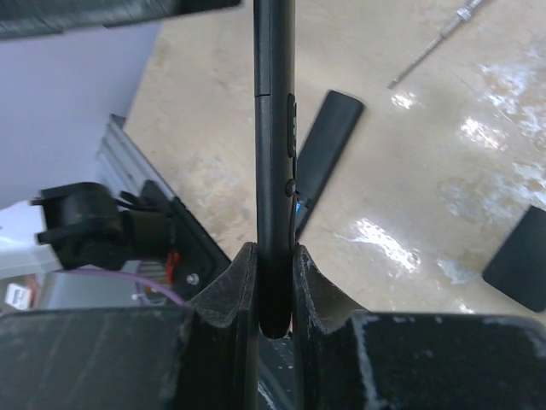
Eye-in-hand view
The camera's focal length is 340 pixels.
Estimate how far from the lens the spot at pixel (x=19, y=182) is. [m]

~0.559 m

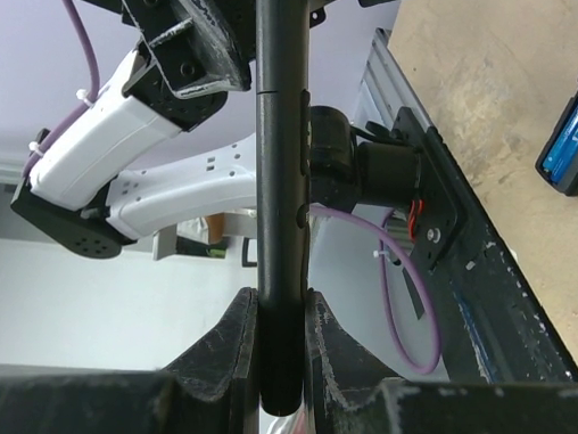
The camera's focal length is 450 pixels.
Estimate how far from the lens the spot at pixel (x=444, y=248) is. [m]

~0.387 m

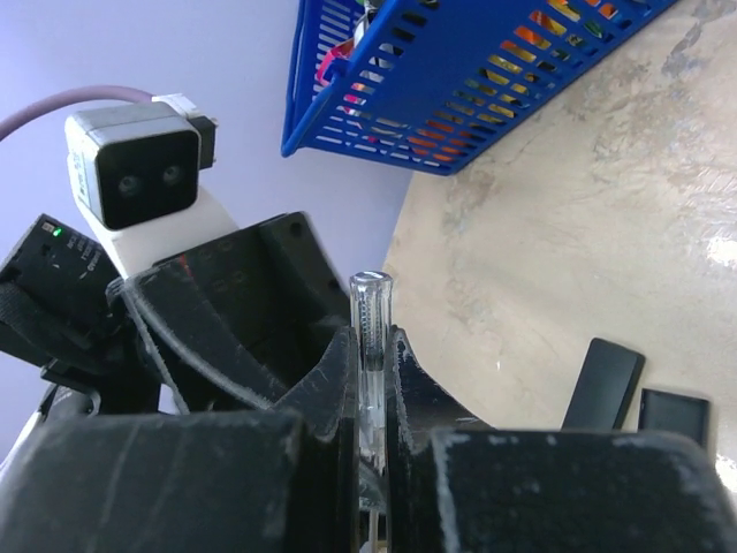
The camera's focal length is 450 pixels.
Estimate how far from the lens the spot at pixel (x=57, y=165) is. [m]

~0.498 m

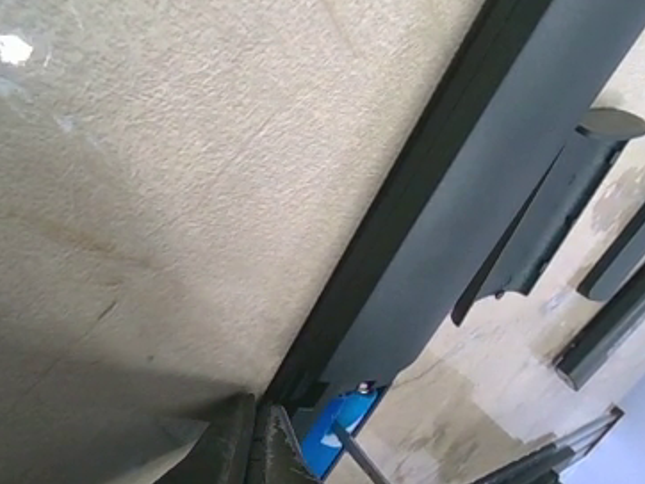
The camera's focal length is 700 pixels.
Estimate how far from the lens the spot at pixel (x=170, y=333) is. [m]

~0.113 m

